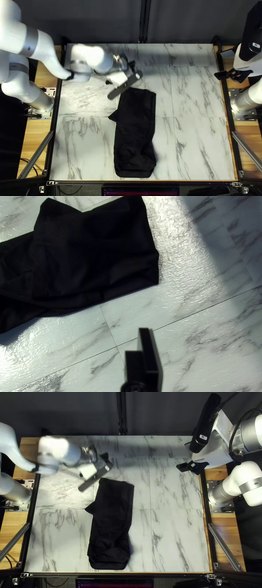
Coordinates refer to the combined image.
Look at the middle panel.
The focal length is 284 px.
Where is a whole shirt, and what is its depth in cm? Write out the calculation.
Position in the image: (93, 258)
Endpoints: (36, 221), (64, 315)
Size in the image = √((64 - 36)² + (315 - 221)²) = 98 px
Actual size ≈ 20.2 cm
Depth = focal length × actual size / size in the image = 284 × 20.2 / 98 = 58.5 cm
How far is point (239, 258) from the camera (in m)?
0.580
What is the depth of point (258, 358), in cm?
55.4
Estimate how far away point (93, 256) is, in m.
0.560
